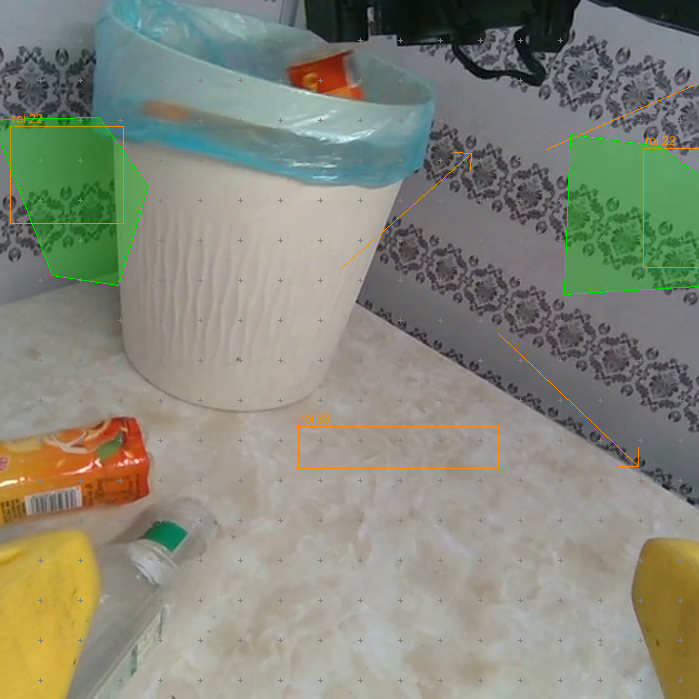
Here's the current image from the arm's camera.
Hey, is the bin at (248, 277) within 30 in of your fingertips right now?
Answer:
Yes.
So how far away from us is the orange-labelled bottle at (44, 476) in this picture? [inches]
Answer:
About 14.7 in.
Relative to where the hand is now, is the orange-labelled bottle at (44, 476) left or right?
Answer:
Left.
